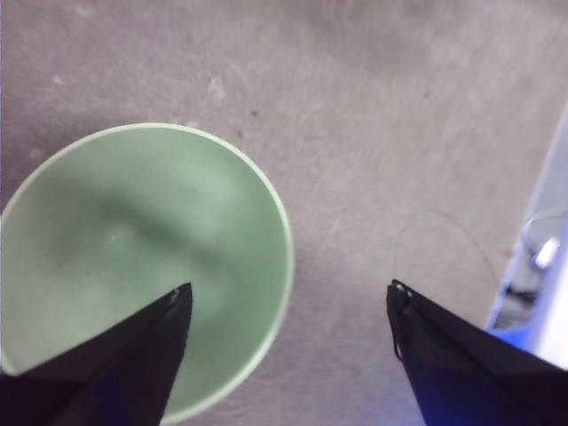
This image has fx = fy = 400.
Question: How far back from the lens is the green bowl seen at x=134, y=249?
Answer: It's roughly 29.4 centimeters from the lens.

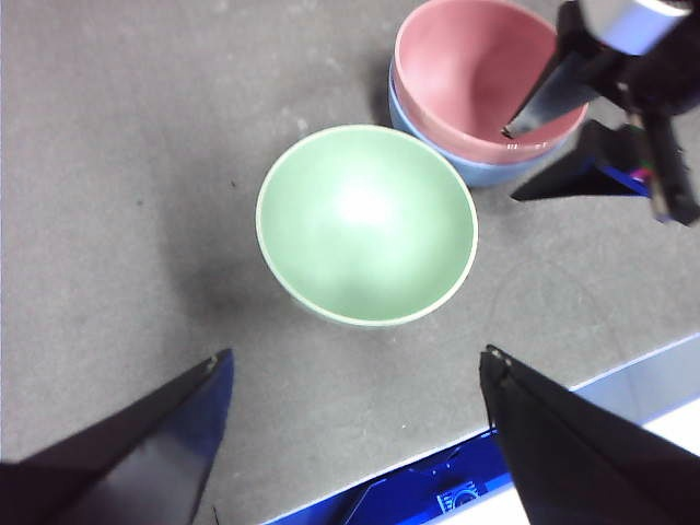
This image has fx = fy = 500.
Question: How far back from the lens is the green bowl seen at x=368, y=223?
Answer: It's roughly 39.7 centimeters from the lens.

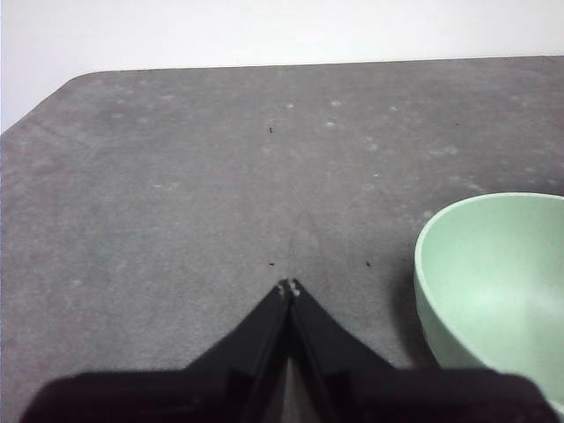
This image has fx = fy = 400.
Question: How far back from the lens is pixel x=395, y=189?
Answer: It's roughly 39.0 centimeters from the lens.

